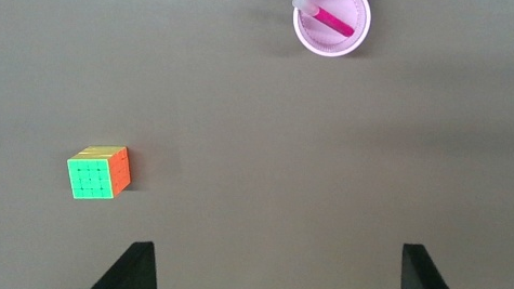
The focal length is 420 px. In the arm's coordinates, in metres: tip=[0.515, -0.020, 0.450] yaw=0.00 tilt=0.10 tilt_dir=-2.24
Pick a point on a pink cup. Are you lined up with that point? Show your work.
Pink cup: pixel (356, 37)
Going straight down, the gripper lands at: (316, 102)
Gap right in the image: about 0.052 m
Gap up in the image: about 0.091 m
Image right, in the arm's axes = (cos(yaw), sin(yaw)) = (cos(0.00), sin(0.00)) = (1.000, 0.000)
Image up, in the arm's axes = (-sin(yaw), cos(yaw)) = (0.000, 1.000)
Move = gap right * image right + gap up * image up = 0.052 * (1.000, 0.000) + 0.091 * (0.000, 1.000) = (0.052, 0.091) m
New position = tip + move = (0.515, -0.020) + (0.052, 0.091) = (0.567, 0.071) m
Length of the move = sqrt(0.052^2 + 0.091^2) = 0.105 m
Lined up (within 0.02 m)? 0.105 >= 0.02, so no
